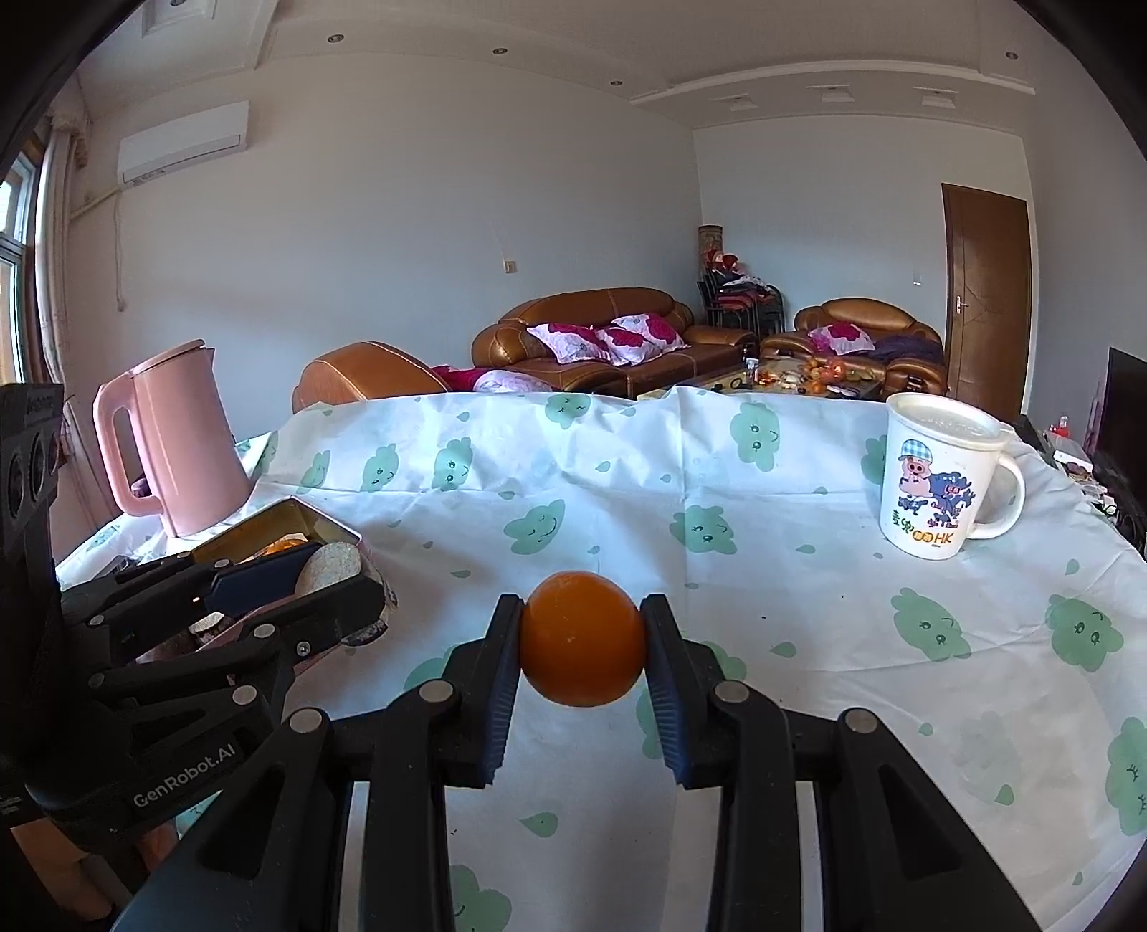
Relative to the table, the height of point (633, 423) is 4.3cm.
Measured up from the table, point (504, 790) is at 0.0cm.
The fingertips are 7.7cm off the table.
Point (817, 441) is 3.5cm above the table.
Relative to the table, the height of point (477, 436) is 3.1cm.
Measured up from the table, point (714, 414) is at 4.8cm.
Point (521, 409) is 5.2cm above the table.
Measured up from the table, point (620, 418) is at 4.7cm.
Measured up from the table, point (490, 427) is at 3.8cm.
